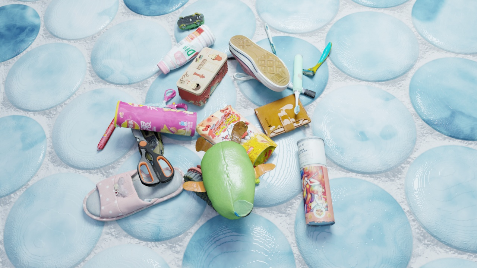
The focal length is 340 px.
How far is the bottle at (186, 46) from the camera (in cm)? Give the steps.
Opposite edges: (160, 69), (211, 31)
Physical size across the line of sight ≈ 20.0 cm
Size in the image = √((211 - 160)² + (69 - 31)²) = 64 px
Depth = focal length × physical size / size in the image = 340 × 20.0 / 64 = 106.2 cm
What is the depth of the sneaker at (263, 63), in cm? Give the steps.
Opposite edges: (228, 42), (289, 83)
Physical size across the line of sight ≈ 21.2 cm
Size in the image = √((289 - 228)² + (83 - 42)²) = 73 px
Depth = focal length × physical size / size in the image = 340 × 21.2 / 73 = 98.7 cm
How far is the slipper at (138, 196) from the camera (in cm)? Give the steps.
Opposite edges: (83, 210), (182, 171)
Physical size across the line of sight ≈ 27.6 cm
Size in the image = √((182 - 83)² + (210 - 171)²) = 106 px
Depth = focal length × physical size / size in the image = 340 × 27.6 / 106 = 88.5 cm
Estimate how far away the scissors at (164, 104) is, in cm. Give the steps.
Opposite edges: (143, 104), (187, 109)
Physical size across the line of sight ≈ 13.1 cm
Size in the image = √((187 - 143)² + (109 - 104)²) = 44 px
Depth = focal length × physical size / size in the image = 340 × 13.1 / 44 = 101.2 cm
